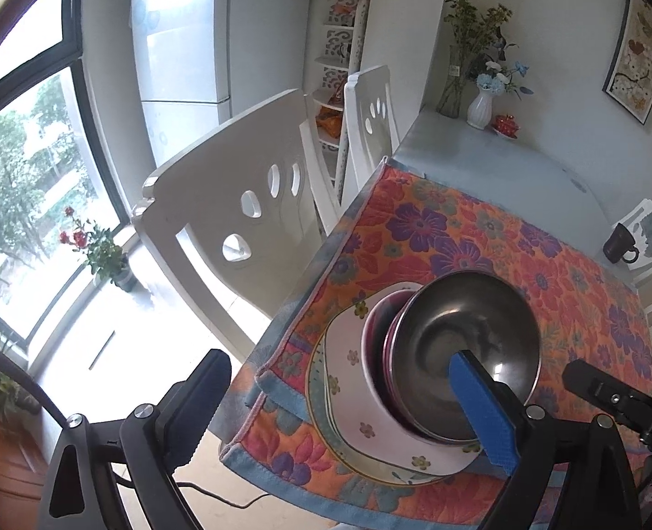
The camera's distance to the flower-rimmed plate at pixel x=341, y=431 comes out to one hundred ninety-seven millimetres.
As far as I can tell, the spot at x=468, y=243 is four hundred six millimetres from the camera.
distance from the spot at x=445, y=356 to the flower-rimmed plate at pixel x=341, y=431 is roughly one hundred one millimetres
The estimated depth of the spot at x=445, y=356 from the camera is one hundred eighty-one millimetres.
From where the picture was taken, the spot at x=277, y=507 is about six hundred sixty-two millimetres away.
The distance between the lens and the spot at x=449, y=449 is one hundred eighty-three millimetres.
